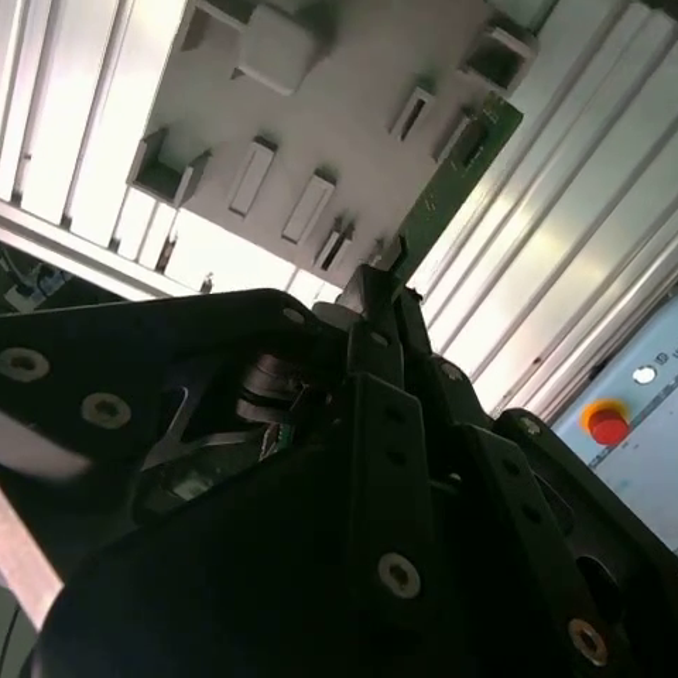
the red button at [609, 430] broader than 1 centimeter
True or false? True
